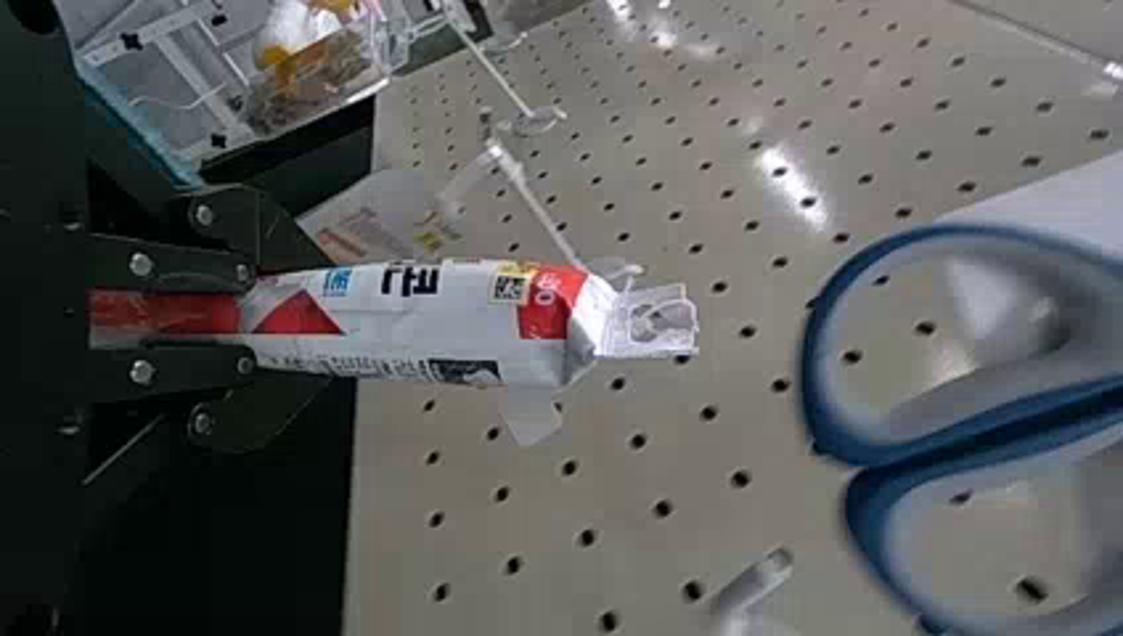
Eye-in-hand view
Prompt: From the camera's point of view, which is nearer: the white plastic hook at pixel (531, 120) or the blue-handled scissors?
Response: blue-handled scissors

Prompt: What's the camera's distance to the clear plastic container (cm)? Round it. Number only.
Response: 36

